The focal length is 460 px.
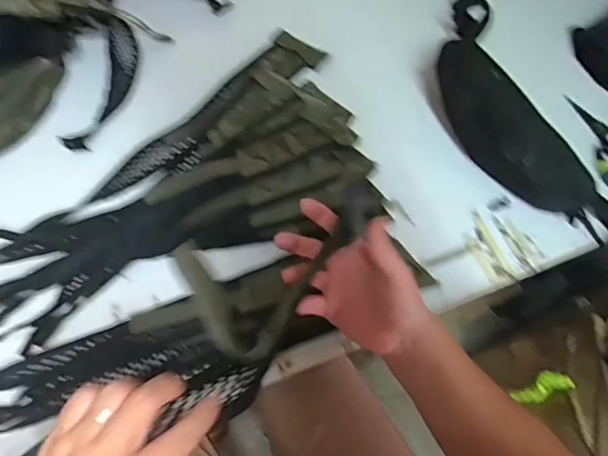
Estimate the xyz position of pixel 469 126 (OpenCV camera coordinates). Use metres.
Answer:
(0.215, -0.132, 0.604)

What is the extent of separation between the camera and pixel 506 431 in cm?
40.6

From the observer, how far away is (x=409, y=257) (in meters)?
0.561

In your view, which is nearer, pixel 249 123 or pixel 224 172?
pixel 224 172

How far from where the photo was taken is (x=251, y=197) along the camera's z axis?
0.561m

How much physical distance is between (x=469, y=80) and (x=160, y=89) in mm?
438

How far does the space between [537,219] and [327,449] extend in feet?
1.272

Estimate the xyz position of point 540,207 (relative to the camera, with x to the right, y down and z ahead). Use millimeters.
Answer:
(303, -27, 597)

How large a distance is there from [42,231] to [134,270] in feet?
0.389

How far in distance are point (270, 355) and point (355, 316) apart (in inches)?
4.18

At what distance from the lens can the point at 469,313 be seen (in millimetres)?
1146

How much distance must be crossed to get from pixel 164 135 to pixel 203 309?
1.023 feet

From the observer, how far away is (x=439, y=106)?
652 mm

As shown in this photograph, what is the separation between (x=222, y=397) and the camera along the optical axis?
0.350 m

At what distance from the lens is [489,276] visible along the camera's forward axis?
0.571 metres

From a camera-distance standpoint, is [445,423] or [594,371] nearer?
[445,423]

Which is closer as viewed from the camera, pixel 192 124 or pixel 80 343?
pixel 80 343

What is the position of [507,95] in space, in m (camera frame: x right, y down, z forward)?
(0.265, -0.172, 0.605)

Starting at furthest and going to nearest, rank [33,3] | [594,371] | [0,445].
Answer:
[594,371] → [33,3] → [0,445]

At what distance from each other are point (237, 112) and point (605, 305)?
72.5 centimetres

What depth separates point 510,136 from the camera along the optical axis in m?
0.552

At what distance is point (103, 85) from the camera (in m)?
0.620

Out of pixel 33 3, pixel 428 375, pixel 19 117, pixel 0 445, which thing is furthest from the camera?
pixel 19 117
